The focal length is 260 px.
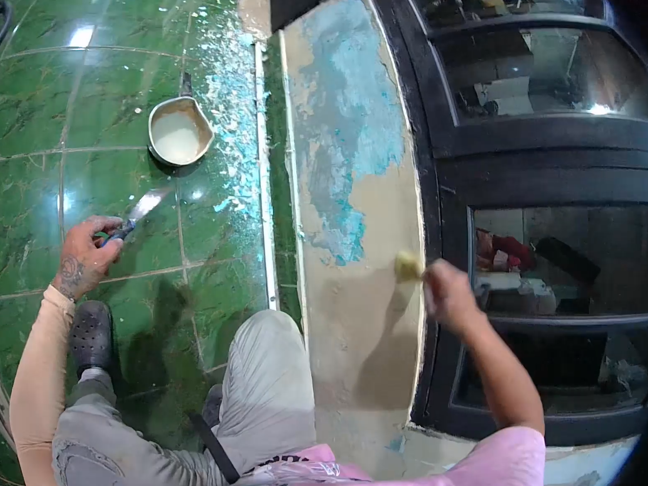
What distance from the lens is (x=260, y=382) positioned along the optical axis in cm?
42.3

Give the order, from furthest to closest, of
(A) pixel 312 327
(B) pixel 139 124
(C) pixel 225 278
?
1. (A) pixel 312 327
2. (C) pixel 225 278
3. (B) pixel 139 124

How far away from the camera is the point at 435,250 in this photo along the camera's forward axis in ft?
1.669

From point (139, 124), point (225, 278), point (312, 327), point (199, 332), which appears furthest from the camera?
point (312, 327)

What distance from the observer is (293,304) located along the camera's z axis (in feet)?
2.587

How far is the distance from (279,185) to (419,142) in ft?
1.431

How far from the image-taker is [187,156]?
54.3 centimetres

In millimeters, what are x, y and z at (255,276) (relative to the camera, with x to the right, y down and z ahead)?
(-205, 102, 746)

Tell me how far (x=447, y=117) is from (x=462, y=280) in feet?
1.097

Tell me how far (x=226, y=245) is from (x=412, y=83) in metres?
0.633

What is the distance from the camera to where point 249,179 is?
28.58 inches

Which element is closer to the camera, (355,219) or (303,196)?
(355,219)

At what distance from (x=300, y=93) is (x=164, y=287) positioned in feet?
2.155

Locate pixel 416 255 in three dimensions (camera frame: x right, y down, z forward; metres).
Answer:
(0.196, 0.025, 0.515)

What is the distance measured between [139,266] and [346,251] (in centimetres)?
51.1

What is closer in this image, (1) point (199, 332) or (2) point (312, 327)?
(1) point (199, 332)

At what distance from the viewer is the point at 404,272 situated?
0.527 metres

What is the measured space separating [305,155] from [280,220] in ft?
0.695

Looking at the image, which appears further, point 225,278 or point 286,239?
point 286,239

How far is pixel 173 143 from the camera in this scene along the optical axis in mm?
510

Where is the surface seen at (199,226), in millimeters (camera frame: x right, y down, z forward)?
(-321, -44, 609)

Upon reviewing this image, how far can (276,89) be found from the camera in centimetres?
71.5

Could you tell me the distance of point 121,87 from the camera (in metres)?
0.400
